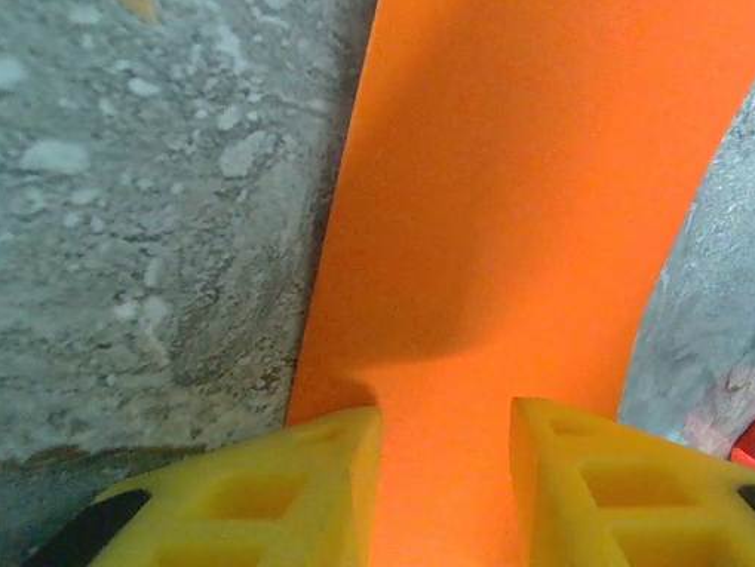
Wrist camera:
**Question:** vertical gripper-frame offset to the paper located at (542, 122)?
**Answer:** 47 millimeters up

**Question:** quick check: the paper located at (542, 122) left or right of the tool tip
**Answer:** right

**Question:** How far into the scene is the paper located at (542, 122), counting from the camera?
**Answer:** approx. 83 millimeters

